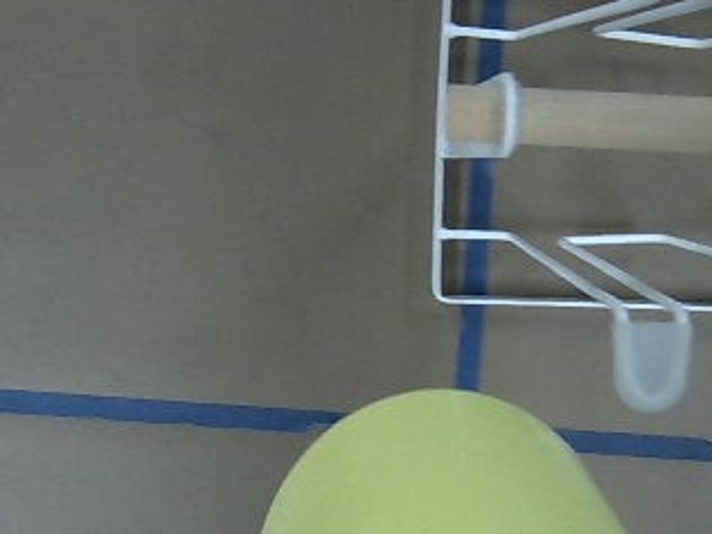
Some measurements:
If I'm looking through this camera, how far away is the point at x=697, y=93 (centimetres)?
The point at x=697, y=93 sits about 41.8 centimetres away.

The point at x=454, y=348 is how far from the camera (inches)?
16.9 inches from the camera.

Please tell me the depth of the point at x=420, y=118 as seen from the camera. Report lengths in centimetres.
It's about 42.0 centimetres away.

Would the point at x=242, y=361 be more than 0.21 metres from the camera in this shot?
Yes

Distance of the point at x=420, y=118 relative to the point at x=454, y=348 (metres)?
That's roughly 0.094 metres.

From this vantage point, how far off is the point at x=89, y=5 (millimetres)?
About 419 millimetres.

